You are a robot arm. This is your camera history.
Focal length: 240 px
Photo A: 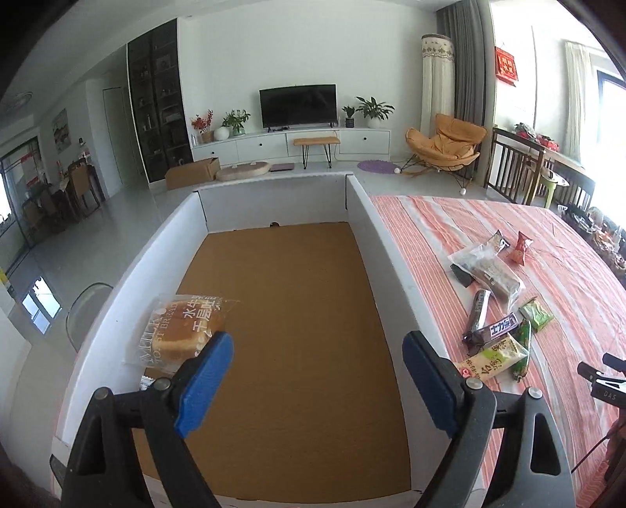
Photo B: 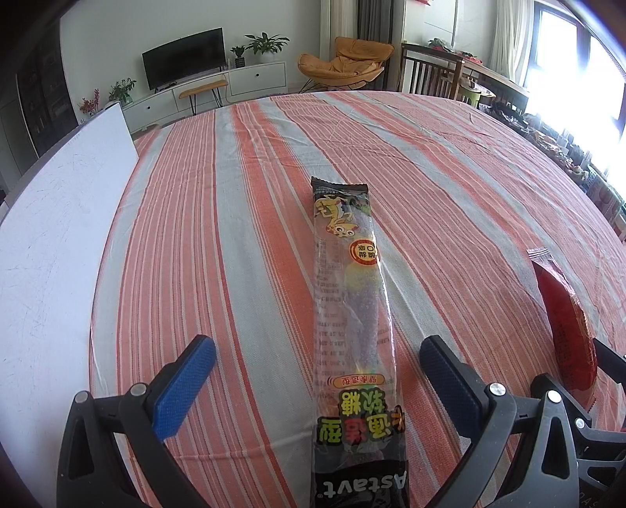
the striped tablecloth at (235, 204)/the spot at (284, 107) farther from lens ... spot at (284, 107)
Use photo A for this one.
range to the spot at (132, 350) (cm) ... 20.0
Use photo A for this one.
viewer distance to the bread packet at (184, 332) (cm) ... 22.1
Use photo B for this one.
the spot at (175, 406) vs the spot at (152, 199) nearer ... spot at (175, 406)
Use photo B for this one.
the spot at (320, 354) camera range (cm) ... 9.9
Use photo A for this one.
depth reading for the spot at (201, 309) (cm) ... 24.9
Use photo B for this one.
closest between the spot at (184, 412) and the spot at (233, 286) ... spot at (184, 412)
